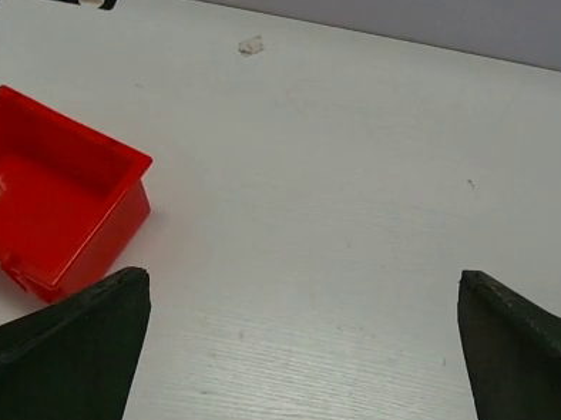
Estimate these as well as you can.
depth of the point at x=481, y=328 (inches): 4.8
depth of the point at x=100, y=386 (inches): 4.8
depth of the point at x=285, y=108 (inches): 21.9
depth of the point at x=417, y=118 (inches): 22.0
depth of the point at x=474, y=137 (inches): 21.7
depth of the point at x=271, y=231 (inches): 19.4
